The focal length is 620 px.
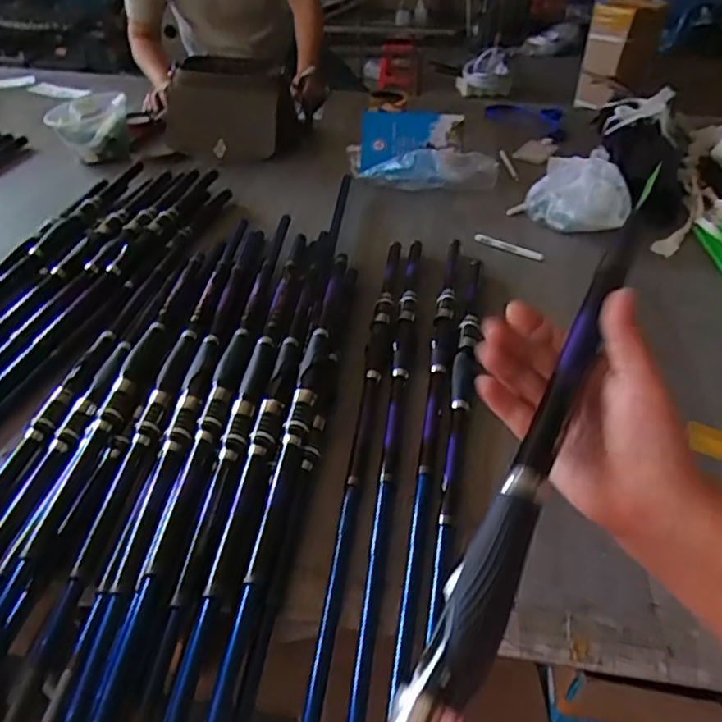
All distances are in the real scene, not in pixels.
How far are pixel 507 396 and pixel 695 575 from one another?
0.129 metres

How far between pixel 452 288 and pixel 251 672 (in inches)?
23.55

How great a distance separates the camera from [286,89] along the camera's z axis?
51.00 inches

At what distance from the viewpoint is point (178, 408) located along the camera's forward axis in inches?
26.73

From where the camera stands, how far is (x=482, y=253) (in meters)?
1.085

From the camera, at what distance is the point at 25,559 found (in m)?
0.539

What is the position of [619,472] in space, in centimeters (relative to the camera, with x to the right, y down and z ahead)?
(13.5, 5.8, 32.3)

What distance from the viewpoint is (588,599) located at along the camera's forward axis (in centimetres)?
56.2

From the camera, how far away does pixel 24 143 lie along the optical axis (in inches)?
52.60

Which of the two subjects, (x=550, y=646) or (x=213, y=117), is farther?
(x=213, y=117)

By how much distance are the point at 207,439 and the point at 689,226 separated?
3.197 ft

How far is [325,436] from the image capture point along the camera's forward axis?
68.6cm

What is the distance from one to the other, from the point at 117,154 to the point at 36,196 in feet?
0.703

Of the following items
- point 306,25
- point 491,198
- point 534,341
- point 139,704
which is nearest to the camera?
point 534,341

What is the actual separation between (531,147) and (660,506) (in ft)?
4.325

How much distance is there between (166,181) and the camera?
3.833ft

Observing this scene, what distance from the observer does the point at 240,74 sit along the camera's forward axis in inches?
52.60

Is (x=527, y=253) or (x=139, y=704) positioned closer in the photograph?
(x=139, y=704)

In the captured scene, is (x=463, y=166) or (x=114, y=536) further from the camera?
(x=463, y=166)

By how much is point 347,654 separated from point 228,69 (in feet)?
4.110

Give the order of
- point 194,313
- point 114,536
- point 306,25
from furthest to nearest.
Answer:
point 306,25 → point 194,313 → point 114,536

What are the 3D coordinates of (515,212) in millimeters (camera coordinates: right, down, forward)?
(293, -280, 1169)

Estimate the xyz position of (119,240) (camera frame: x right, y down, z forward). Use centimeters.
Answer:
(-37.2, -18.5, 95.1)
